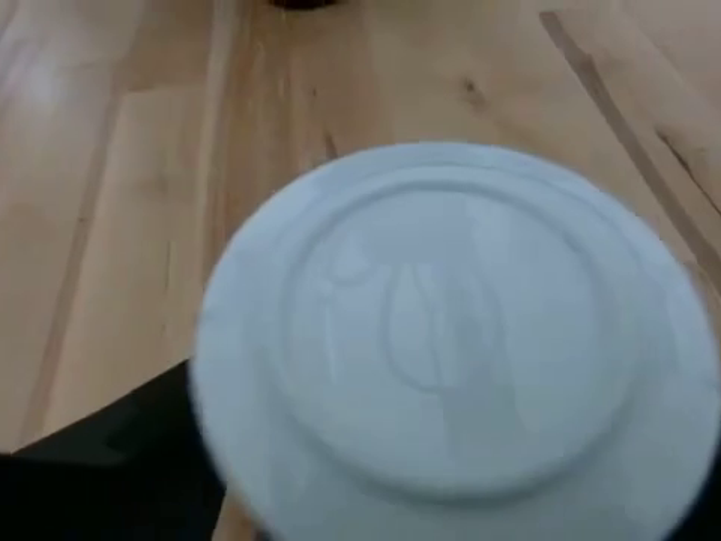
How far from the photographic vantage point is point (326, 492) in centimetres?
5.7

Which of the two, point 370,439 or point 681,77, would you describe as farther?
point 681,77

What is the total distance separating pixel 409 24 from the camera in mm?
265

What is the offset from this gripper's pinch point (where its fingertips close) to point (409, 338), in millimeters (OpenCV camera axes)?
(-2, -10, -46)

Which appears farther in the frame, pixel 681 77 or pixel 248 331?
pixel 681 77

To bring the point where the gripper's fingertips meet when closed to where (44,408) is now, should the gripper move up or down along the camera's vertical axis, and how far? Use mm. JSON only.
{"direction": "down", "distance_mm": 25}

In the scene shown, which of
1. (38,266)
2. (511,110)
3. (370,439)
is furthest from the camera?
(511,110)

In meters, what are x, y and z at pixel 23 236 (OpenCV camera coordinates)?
(-0.140, -0.014, 0.196)

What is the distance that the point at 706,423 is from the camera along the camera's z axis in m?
0.061

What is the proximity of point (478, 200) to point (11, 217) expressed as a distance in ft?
0.698

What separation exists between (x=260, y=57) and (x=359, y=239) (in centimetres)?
22.3

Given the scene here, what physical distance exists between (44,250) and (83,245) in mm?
16

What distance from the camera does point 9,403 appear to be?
0.508 ft

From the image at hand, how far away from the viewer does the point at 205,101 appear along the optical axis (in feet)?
0.784

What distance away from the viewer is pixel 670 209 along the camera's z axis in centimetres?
18.1

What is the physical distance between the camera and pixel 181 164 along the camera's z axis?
0.703 feet

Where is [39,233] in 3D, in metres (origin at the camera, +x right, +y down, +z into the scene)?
(-0.133, -0.015, 0.197)

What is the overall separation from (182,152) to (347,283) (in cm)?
17.9

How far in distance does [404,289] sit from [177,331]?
123mm

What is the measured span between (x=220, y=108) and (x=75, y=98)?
0.269 feet

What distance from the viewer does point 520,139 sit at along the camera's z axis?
207 millimetres

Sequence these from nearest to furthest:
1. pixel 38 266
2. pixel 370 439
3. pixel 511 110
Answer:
pixel 370 439, pixel 38 266, pixel 511 110

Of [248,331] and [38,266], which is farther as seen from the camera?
[38,266]

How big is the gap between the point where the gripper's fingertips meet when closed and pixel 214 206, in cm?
12.1

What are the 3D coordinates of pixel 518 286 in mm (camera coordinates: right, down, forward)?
(21, 2, 65)

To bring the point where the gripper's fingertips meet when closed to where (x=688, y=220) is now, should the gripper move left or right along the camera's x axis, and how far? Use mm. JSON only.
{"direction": "right", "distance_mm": 111}

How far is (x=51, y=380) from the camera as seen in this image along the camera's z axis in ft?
0.519
